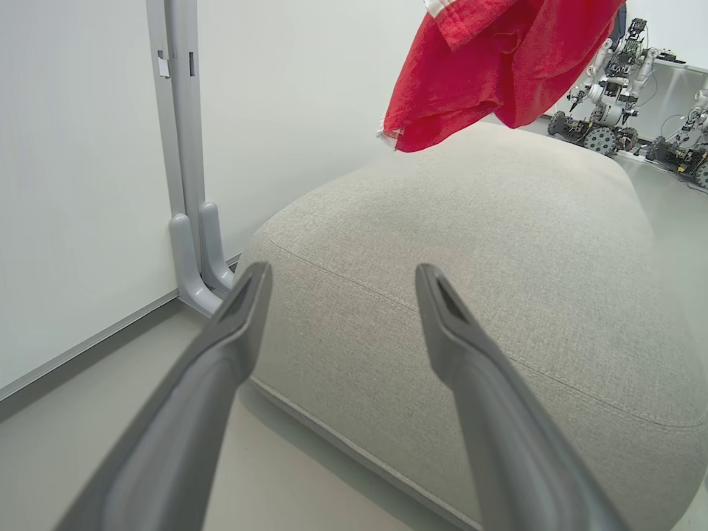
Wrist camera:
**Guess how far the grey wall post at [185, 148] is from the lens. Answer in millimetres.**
From the viewpoint of this photo, the grey wall post at [185, 148] is 641 mm away.

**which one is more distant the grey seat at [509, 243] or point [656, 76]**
Of the grey seat at [509, 243] and point [656, 76], the camera is farther from point [656, 76].

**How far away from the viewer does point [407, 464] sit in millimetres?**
Relative to the camera, point [407, 464] sits at a depth of 447 mm.

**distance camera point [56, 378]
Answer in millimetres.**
The range from the camera to point [56, 378] is 597 mm.

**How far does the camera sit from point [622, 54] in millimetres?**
Point [622, 54] is at a depth of 2725 mm.

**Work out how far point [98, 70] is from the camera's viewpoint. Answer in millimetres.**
The depth of point [98, 70] is 471 mm.

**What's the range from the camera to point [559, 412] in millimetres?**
The distance from the camera to point [559, 412] comes out to 336 mm.

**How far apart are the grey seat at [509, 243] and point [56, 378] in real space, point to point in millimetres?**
A straight line from the grey seat at [509, 243] to point [56, 378] would be 789 mm long.

